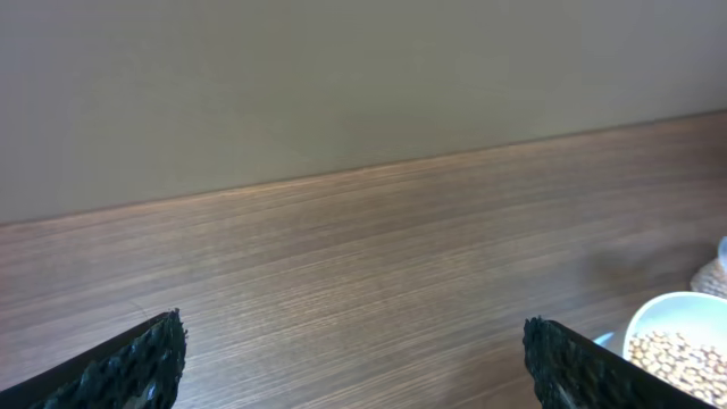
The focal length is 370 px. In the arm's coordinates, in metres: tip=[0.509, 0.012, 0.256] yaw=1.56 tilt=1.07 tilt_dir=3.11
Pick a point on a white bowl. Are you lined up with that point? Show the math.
White bowl: pixel (687, 312)
Going straight down, the gripper lands: below the picture
Error right in the picture ≈ 0.279 m
Error up in the picture ≈ 0.075 m
Picture right, in the arm's axes = (cos(yaw), sin(yaw)) = (cos(1.56), sin(1.56)) = (0.011, 1.000)
Picture up, in the arm's axes = (-sin(yaw), cos(yaw)) = (-1.000, 0.011)
Move = error right × picture right + error up × picture up = 0.279 × (0.011, 1.000) + 0.075 × (-1.000, 0.011) = (-0.072, 0.280) m
New position = tip + move = (0.509, 0.012) + (-0.072, 0.280) = (0.437, 0.292) m
Length of the move = √((-0.072)² + 0.280²) = 0.289 m
Lined up (within 0.02 m)? 0.289 ≥ 0.02, so no
